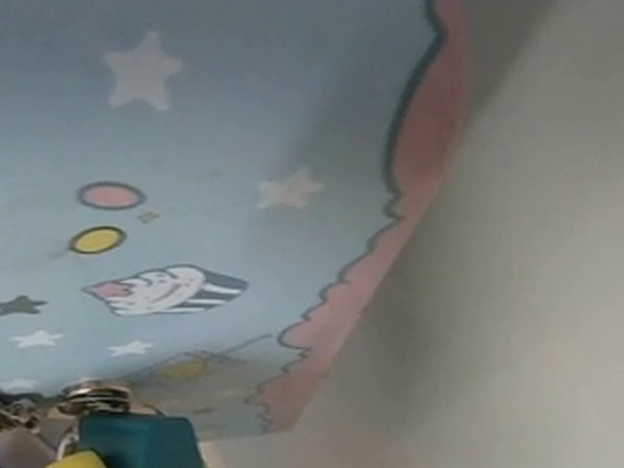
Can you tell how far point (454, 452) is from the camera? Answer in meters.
0.211 m or so.
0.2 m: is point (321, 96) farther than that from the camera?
No.
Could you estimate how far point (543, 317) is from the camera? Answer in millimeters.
It's roughly 169 mm from the lens.
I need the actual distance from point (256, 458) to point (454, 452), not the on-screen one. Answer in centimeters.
It's about 15.6 cm.
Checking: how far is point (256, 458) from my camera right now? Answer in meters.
It's roughly 0.349 m from the lens.
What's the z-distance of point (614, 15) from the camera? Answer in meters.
I'd estimate 0.138 m.
